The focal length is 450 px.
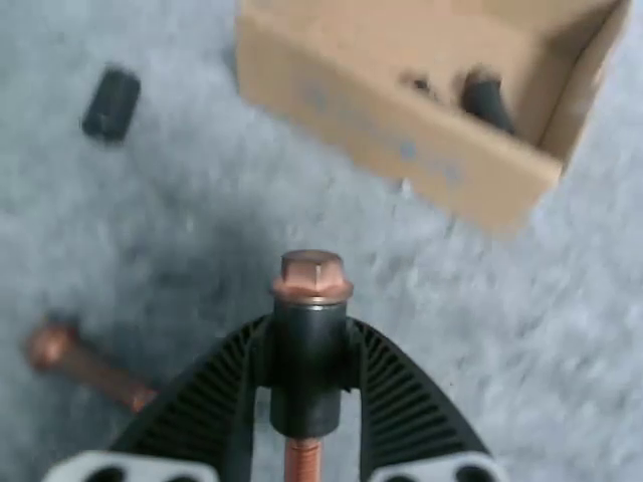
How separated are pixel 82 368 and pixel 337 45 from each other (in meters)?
0.21

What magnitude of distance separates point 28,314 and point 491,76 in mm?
238

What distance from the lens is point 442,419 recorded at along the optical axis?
0.09 meters

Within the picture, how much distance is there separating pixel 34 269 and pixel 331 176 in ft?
0.43

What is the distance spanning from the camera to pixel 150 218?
0.653ft

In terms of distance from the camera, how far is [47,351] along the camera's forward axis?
0.523 ft

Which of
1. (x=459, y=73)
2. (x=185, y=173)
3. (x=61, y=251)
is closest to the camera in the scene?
(x=61, y=251)

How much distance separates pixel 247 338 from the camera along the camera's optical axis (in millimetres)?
114

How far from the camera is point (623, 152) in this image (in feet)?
0.82

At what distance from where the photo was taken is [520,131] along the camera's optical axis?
24.6 centimetres

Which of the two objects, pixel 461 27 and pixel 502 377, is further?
pixel 461 27

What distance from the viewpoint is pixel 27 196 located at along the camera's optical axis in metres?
0.20

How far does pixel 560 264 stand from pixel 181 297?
170 millimetres

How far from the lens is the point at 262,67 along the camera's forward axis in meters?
0.20

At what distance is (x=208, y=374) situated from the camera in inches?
3.80

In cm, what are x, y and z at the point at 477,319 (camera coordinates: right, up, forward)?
(6.2, -3.4, 19.5)

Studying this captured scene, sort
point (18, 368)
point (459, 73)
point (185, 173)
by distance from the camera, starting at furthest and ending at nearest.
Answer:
point (459, 73), point (185, 173), point (18, 368)

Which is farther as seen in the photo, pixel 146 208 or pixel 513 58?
pixel 513 58

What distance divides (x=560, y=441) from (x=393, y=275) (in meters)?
0.09

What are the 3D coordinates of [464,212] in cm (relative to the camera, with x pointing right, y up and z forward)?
(6.1, 1.4, 21.2)

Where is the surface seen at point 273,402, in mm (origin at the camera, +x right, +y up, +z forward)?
(-16, -43, 120)

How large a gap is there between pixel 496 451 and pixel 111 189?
193mm

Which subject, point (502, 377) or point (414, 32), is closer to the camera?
point (502, 377)
